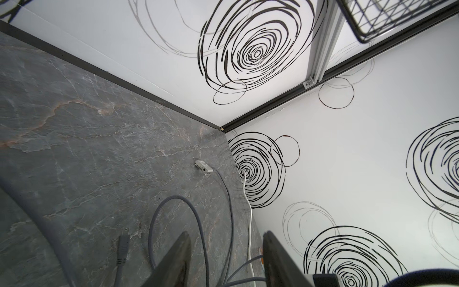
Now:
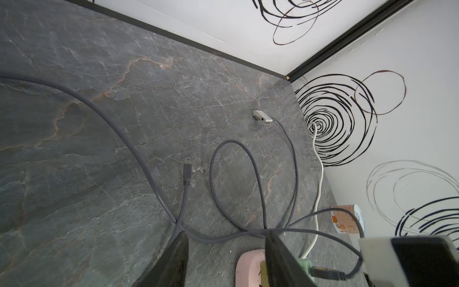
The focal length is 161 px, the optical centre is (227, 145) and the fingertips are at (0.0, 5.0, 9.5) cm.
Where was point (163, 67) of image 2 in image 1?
[101, 113]
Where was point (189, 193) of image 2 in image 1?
[123, 271]
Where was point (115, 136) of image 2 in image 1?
[13, 205]
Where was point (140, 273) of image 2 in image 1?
out of view
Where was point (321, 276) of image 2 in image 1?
out of view
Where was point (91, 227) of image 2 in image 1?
out of view
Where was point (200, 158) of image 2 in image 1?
[138, 220]
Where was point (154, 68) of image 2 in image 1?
[90, 113]
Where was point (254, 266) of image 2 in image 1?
out of view
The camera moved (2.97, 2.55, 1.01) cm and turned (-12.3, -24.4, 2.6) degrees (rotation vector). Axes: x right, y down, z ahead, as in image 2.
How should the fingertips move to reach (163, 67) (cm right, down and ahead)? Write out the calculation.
Match in image 1: (101, 113)
Lens distortion: small, but non-square pixels can throw off triangulation
Depth ~ 25.7 cm
Right of the camera ~ -10.4 cm
Down from the camera ~ -11.6 cm
Offset = (right, down, depth) - fingertips = (-10.4, -11.6, 25.7) - (0.0, 5.0, 9.5) = (-10.4, -16.6, 16.2) cm
Between the fingers? no
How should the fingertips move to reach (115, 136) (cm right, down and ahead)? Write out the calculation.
Match in image 1: (13, 205)
Lens distortion: small
With the camera's turn undone = (13, 205) rotated by (12.3, 24.4, -2.6) degrees = (145, 161)
Parallax in x = 145 - 115 = 30 px
Pixels from centre = 145 - 227 = -82 px
Depth = (focal length * move right - pixels from centre * move ahead) / parallax = (161 * 2.97 - (-82) * 1.01) / 30 = (478.17 - (-82.82)) / 30 = 560.99 / 30 = 18.7 cm
Right of the camera = (x - centre x) * depth / focal length = (115 - 227) * 18.7 / 161 = -13.0 cm
Down from the camera = (y - centre y) * depth / focal length = (136 - 145) * 18.7 / 161 = -1.0 cm
Offset = (right, down, depth) - fingertips = (-13.0, -1.0, 18.7) - (0.0, 5.0, 9.5) = (-13.0, -6.0, 9.2) cm
Between the fingers? no
